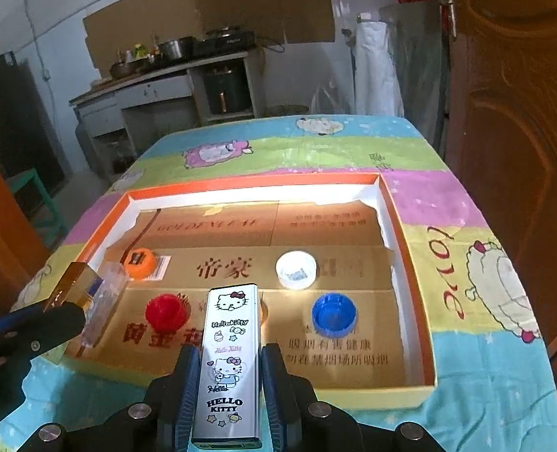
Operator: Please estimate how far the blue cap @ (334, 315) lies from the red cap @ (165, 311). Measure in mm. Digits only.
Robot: 125
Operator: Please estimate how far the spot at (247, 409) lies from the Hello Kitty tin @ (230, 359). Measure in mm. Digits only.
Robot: 22
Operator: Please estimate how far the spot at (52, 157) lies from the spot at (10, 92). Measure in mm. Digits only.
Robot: 802
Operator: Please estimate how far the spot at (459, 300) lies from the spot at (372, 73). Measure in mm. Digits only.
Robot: 1287
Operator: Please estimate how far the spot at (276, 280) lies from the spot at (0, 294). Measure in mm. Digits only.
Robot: 323
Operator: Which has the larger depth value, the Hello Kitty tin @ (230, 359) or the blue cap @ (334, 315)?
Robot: blue cap
